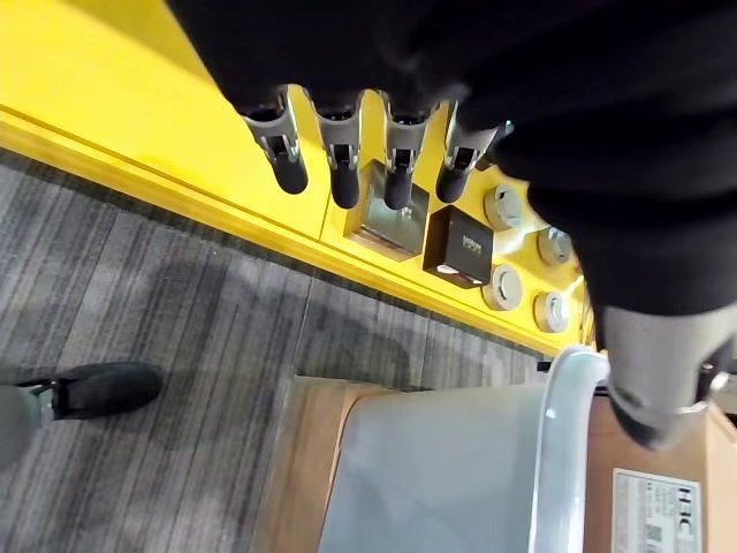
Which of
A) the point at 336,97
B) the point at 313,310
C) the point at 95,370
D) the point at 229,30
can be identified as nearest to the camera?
the point at 229,30

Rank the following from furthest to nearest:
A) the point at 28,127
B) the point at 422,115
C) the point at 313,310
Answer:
the point at 313,310 > the point at 28,127 > the point at 422,115

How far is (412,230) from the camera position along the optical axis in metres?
0.497

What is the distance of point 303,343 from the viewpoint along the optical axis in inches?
24.16

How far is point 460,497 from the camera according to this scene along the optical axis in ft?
0.996

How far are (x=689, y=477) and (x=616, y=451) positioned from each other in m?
0.038

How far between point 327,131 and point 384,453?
1.191ft

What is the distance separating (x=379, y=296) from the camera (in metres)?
0.710

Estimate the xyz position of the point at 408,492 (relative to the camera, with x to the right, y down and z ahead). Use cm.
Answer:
(3.2, 19.2, 35.6)

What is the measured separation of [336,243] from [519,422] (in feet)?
0.968

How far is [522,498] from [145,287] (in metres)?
0.513

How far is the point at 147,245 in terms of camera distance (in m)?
0.510

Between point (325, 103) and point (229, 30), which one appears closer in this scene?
point (229, 30)

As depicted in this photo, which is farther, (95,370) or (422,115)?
(95,370)

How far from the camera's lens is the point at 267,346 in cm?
58.0

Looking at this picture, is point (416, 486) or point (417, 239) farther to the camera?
point (417, 239)

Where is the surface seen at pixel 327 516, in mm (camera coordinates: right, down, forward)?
(-60, 272, 449)

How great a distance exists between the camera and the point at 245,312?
1.868ft

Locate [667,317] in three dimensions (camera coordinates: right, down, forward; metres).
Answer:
(0.058, 0.004, 0.073)

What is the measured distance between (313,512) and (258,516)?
0.116m

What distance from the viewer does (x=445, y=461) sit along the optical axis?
1.093 feet

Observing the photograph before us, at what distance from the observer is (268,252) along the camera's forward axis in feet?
1.979

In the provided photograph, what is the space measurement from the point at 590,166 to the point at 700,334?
0.043 metres
